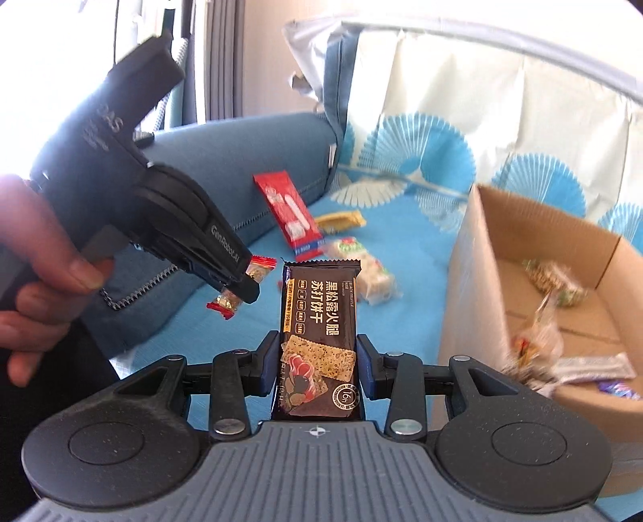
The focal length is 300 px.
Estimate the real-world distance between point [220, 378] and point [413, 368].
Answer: Straight line: 57 mm.
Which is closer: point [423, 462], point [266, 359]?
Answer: Looks like point [423, 462].
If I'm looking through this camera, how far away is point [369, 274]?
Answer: About 348 mm from the camera.
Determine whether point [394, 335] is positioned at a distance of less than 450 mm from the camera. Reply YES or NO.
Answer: YES
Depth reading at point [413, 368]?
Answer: Somewhere near 85 mm.
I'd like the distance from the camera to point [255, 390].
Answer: Roughly 92 mm.
